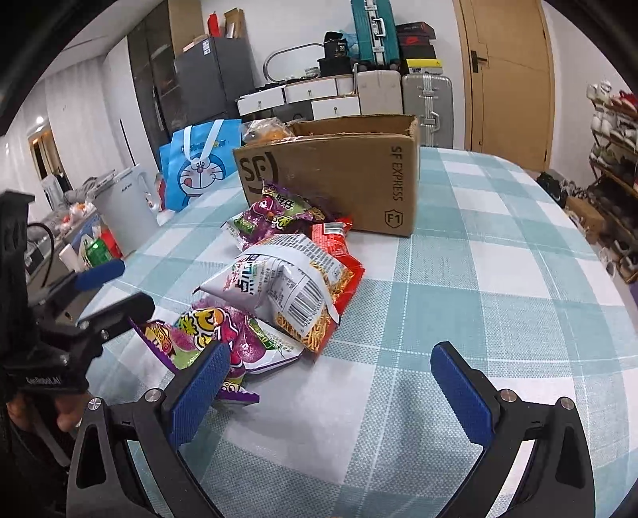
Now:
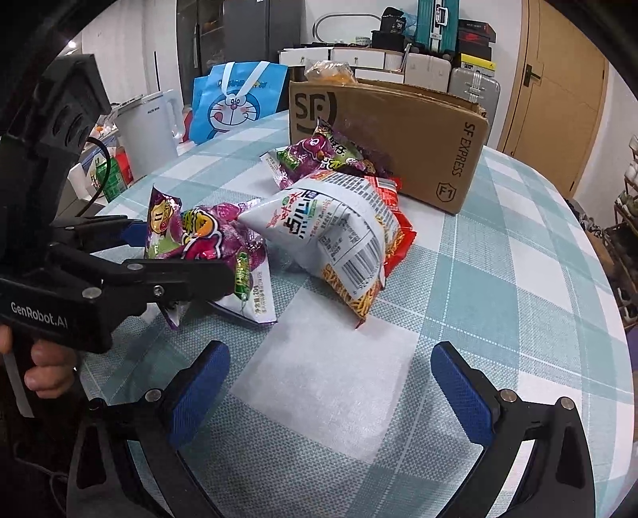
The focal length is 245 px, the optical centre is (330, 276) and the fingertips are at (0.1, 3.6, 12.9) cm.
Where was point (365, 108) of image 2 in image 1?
[300, 159]
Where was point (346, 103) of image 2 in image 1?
[282, 158]
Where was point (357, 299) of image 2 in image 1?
[305, 336]
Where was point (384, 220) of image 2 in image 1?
[321, 264]
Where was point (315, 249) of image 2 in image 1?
[267, 302]
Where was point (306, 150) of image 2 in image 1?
[258, 213]
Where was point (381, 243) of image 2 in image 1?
[320, 284]
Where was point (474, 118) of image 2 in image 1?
[398, 140]
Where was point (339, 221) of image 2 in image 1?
[278, 274]
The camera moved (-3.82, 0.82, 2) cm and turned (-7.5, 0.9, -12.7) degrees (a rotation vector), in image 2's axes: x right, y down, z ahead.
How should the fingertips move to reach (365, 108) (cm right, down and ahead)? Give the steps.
Match in image 1: (300, 159)
Lens distortion: too large to triangulate
Estimated depth ≈ 19.4 cm
Right of the camera ≈ 3.4 cm
Down from the camera ≈ -16.2 cm
Offset = (right, down, depth) − fingertips = (3.4, -16.2, 19.4) − (0.1, 3.6, 12.9) = (3.3, -19.8, 6.5) cm
Between the fingers? no
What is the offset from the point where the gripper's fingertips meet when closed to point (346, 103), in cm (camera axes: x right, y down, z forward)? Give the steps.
Match in image 1: (282, 158)
Lens distortion: too large to triangulate
Estimated depth ≈ 20.0 cm
Right of the camera ≈ 1.6 cm
Down from the camera ≈ -17.3 cm
Offset = (right, down, depth) − fingertips = (1.6, -17.3, 20.0) − (0.1, 3.6, 12.9) = (1.5, -20.9, 7.1) cm
Between the fingers? no
